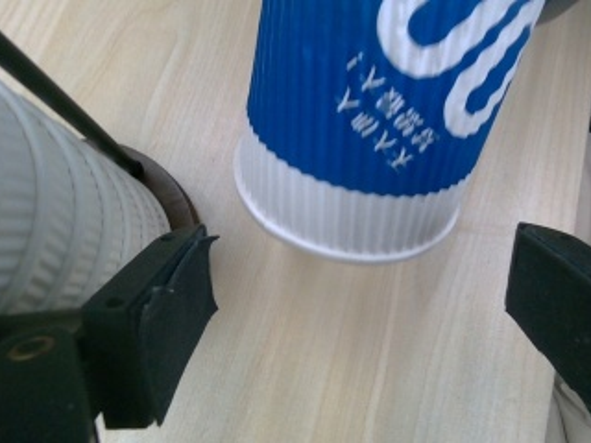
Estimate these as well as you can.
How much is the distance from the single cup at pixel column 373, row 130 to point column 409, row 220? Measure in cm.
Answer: 2.8 cm
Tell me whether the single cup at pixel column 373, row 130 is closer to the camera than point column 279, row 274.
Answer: yes
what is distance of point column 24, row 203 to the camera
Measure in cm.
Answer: 8.5 cm
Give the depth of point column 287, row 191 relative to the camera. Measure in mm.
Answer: 101 mm
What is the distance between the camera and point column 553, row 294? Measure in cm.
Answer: 7.0 cm
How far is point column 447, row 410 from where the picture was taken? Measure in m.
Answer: 0.182 m
